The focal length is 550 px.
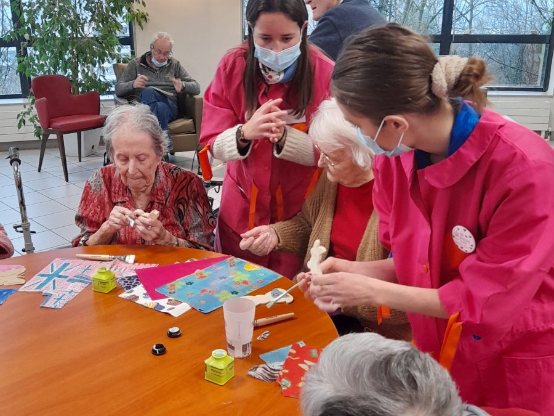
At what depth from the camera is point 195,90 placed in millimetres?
6687

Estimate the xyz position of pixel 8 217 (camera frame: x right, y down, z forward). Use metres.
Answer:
(-2.35, 0.09, 4.84)

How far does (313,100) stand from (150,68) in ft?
15.9

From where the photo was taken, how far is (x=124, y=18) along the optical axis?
7.10 metres

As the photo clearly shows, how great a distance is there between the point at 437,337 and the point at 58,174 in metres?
5.69

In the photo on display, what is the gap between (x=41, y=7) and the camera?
21.2ft

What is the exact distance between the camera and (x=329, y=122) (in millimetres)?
2015

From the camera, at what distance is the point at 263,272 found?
203cm

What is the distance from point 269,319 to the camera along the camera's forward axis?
169 cm

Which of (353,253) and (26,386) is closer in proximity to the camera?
(26,386)

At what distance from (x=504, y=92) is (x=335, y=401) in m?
8.11

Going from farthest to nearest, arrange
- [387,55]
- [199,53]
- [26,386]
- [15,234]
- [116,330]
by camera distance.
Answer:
[199,53] > [15,234] > [116,330] > [26,386] > [387,55]

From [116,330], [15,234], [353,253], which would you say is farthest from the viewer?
[15,234]

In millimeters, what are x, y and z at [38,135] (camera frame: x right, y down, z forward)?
(-2872, -875, 6658)

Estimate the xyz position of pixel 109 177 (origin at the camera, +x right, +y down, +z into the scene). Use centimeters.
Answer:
(-73, -14, 243)

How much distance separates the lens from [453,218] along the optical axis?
4.39ft

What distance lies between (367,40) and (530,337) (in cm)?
78

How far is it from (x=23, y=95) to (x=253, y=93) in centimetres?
641

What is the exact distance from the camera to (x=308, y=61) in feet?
7.25

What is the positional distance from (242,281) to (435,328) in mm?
738

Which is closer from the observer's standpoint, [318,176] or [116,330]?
[116,330]

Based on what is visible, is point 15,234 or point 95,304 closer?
point 95,304

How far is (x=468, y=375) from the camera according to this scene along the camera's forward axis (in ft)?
4.56
